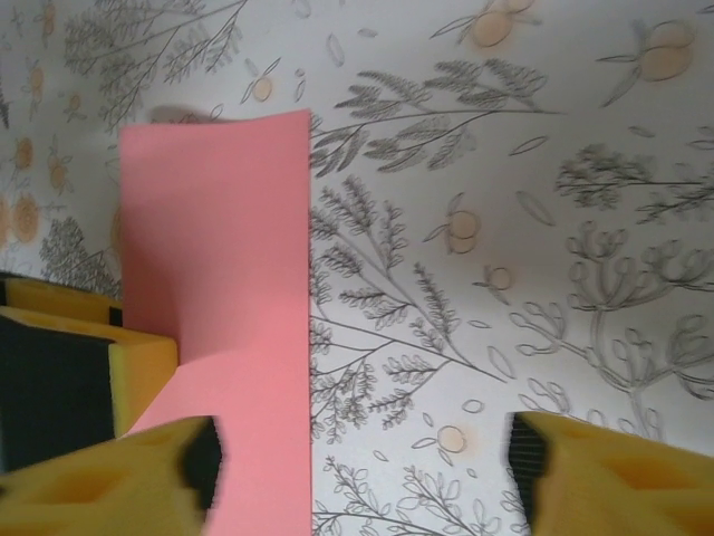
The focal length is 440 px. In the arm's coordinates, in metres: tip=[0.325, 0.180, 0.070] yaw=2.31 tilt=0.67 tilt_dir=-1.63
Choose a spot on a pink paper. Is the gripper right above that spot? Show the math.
Pink paper: pixel (216, 194)
Going straight down, the gripper lands at: (446, 378)
Error right in the picture ≈ -0.095 m
Error up in the picture ≈ 0.069 m
Picture right, in the arm's axes = (cos(yaw), sin(yaw)) = (cos(2.31), sin(2.31)) = (-0.674, 0.739)
Picture up, in the arm's axes = (-sin(yaw), cos(yaw)) = (-0.739, -0.674)
Move = error right · picture right + error up · picture up = -0.095 · (-0.674, 0.739) + 0.069 · (-0.739, -0.674) = (0.013, -0.117) m
Goal = tip + move = (0.325, 0.180) + (0.013, -0.117) = (0.338, 0.063) m
Length of the move = √(0.013² + (-0.117)²) = 0.118 m
Lined up (within 0.02 m)? 0.118 ≥ 0.02, so no
